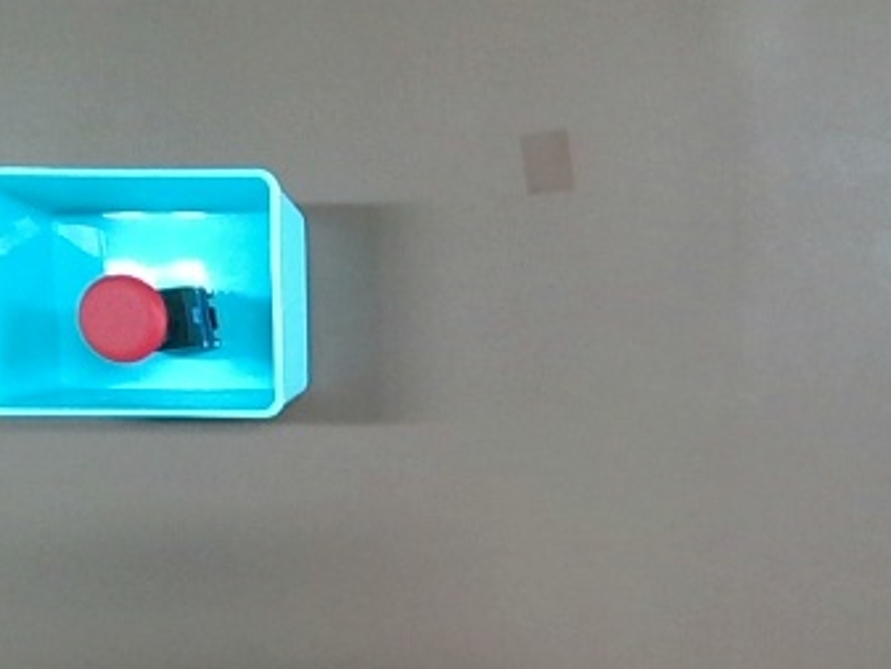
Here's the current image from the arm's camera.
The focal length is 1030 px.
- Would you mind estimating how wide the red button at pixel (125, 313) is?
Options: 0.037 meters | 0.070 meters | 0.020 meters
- 0.037 meters
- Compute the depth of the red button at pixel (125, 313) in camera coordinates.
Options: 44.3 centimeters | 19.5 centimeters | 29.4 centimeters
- 44.3 centimeters
